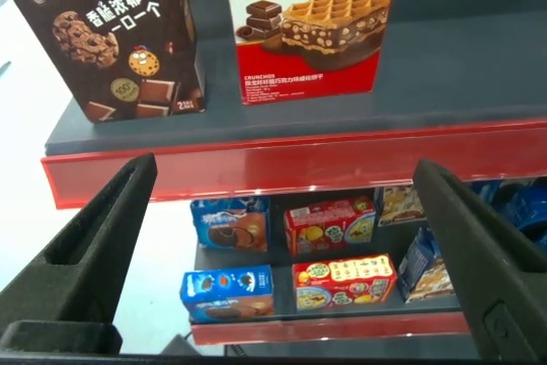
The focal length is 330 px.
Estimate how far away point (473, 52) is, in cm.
26.5
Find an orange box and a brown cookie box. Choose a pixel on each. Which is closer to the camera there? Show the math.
Orange box: pixel (352, 280), depth ≈ 46.5 cm
Brown cookie box: pixel (90, 45), depth ≈ 19.7 cm
Compare the depths: 19.7 < 46.5
Closer to the camera: brown cookie box
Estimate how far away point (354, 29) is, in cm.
20.4
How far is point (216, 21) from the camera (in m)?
0.299
